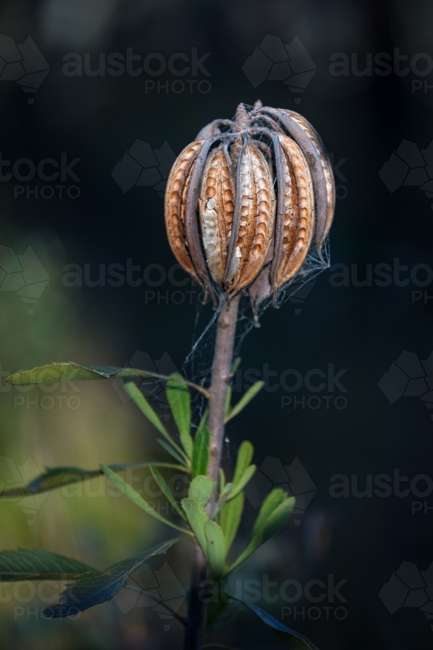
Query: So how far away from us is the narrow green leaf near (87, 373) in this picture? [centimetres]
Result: It's roughly 53.1 cm from the lens.
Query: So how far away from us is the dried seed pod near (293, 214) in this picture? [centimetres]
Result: It's roughly 52.0 cm from the lens.
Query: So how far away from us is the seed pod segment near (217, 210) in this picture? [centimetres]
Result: It's roughly 51.4 cm from the lens.
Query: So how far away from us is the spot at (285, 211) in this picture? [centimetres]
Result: It's roughly 51.8 cm from the lens.
